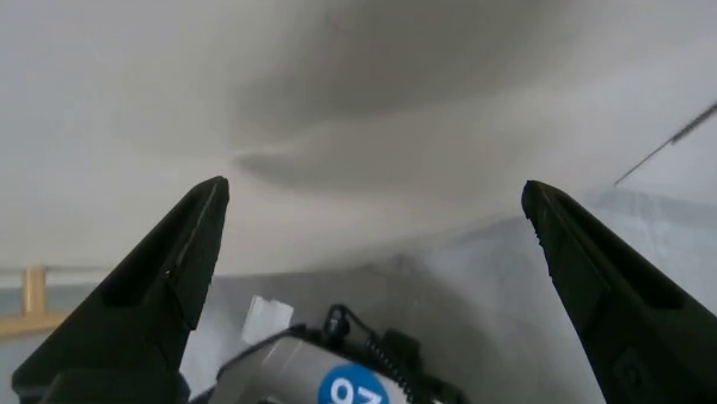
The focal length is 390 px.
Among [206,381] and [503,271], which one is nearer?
[503,271]

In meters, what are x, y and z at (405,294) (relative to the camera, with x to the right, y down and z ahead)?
(0.086, 0.170, 0.726)

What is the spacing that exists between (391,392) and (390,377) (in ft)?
0.057

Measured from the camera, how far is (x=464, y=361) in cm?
67.6

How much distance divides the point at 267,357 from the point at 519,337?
0.402 m

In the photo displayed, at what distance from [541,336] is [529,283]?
0.274 ft

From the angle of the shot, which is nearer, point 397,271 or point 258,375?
point 258,375

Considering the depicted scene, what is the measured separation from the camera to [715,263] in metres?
0.556

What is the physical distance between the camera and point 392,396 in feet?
1.565

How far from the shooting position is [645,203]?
1.949 feet

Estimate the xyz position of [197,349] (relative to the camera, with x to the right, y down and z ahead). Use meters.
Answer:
(-0.374, 0.344, 0.906)

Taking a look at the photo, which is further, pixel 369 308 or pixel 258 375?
pixel 369 308

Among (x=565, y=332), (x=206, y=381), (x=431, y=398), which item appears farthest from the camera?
(x=206, y=381)

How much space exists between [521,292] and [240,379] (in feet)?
1.504

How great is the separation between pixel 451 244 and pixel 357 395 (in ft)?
1.042

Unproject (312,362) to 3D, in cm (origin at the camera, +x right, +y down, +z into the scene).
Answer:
(-6.1, 21.1, 51.6)

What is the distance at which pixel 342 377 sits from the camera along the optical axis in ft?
1.631

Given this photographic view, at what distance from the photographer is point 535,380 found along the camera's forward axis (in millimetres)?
630

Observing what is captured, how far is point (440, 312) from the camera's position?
699 millimetres

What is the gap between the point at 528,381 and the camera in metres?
0.635

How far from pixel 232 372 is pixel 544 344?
1.589 feet

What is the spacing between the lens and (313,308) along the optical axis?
797 mm

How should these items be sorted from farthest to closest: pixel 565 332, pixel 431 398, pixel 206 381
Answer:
pixel 206 381
pixel 565 332
pixel 431 398
